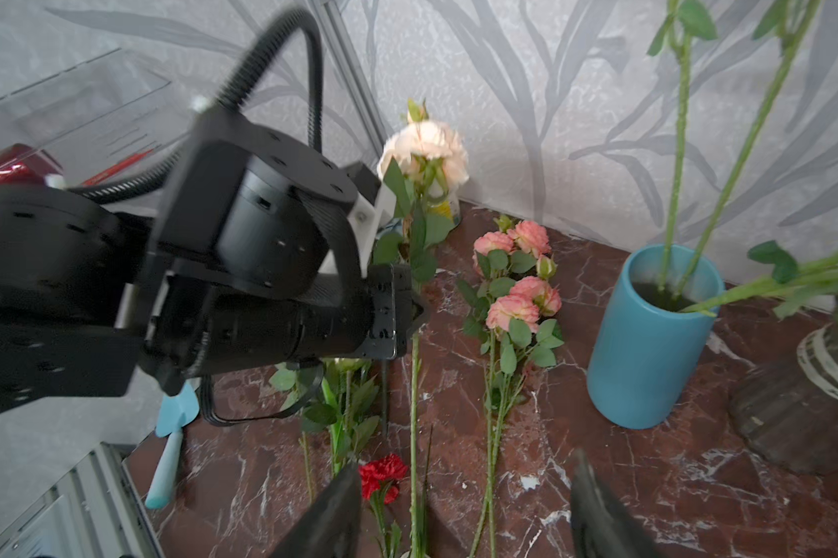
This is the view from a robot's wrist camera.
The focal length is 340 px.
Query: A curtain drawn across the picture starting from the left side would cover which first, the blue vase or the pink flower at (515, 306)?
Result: the pink flower
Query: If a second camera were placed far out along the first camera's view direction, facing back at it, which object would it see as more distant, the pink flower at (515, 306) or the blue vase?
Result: the blue vase
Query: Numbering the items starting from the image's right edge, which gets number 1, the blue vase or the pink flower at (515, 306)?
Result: the blue vase
